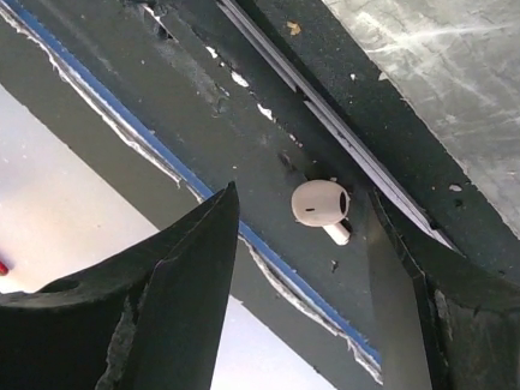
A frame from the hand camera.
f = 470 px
If I'm looking through this camera, how far away is the white earbud located at (320, 201)? Report lengths in mm.
approx. 152 mm
Looking at the image, how far left or right of the fingertips is the white earbud located at (320, 201)? Report lengths in mm.
right: 7 mm
